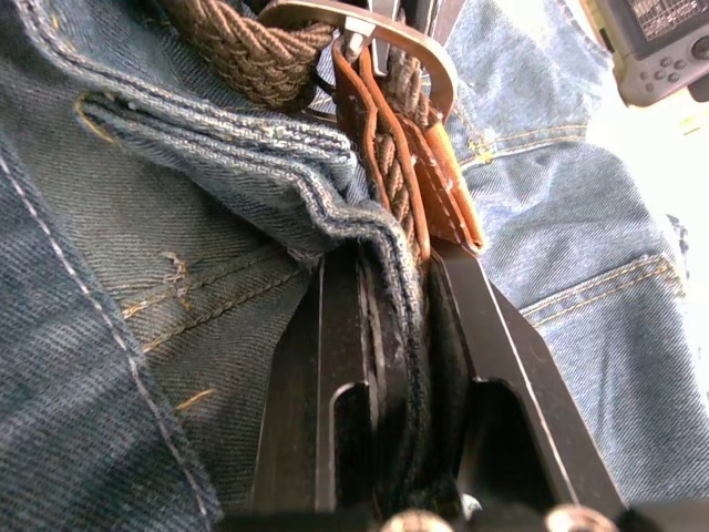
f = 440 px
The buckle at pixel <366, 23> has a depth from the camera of 7.7 cm.
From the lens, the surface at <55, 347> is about 7.8 cm away.
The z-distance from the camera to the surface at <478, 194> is 17.0 cm.
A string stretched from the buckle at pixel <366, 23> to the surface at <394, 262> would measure 4.3 cm.
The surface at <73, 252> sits 8.7 cm from the camera.
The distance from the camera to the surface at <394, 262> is 7.0 cm.
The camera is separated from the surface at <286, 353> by 6.2 cm.
